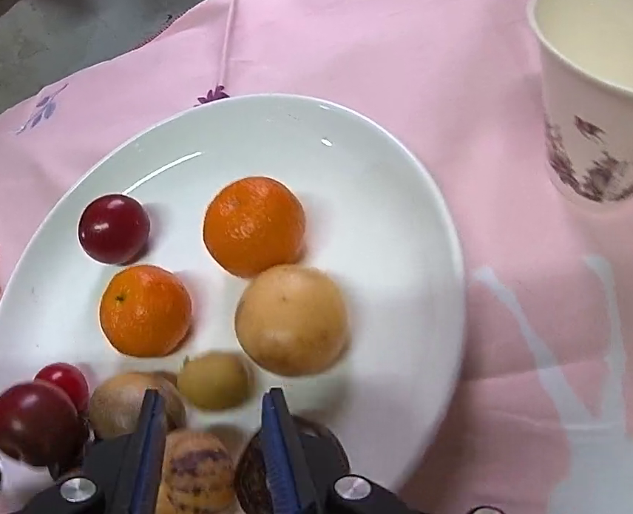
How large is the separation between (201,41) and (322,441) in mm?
347

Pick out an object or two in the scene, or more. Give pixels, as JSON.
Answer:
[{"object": "flowered paper cup", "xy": [611, 91]}]

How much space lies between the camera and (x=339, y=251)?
21.2 cm

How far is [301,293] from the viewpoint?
0.562 feet

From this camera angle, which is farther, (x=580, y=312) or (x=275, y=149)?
(x=275, y=149)

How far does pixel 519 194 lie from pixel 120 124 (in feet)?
0.919

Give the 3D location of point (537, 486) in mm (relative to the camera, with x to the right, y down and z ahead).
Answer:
(87, 81, 140)

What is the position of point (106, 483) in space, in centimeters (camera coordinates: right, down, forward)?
(-4.0, 4.5, 7.5)

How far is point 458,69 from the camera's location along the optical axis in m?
0.239

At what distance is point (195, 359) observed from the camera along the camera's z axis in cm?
18.1

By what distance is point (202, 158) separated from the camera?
0.257 m

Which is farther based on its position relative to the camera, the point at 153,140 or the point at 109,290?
the point at 153,140

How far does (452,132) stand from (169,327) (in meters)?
0.172

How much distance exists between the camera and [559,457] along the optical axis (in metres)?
0.143

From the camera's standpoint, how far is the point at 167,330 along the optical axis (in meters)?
0.194

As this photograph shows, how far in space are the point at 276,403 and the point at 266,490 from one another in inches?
2.09

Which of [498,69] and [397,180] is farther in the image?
[498,69]

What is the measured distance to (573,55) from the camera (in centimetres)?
15.8
